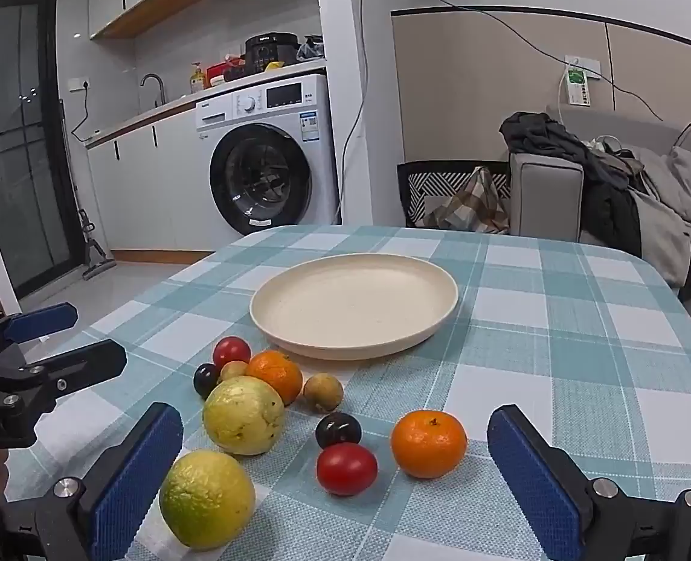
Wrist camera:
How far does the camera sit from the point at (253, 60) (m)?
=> About 1.47 m from the camera.
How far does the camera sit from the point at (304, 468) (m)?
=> About 0.19 m from the camera.
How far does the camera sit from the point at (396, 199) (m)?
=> About 1.62 m from the camera.
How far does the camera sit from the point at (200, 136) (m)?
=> About 1.39 m from the camera.
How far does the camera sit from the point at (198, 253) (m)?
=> About 1.81 m from the camera.
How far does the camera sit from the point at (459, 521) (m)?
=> About 0.15 m from the camera.
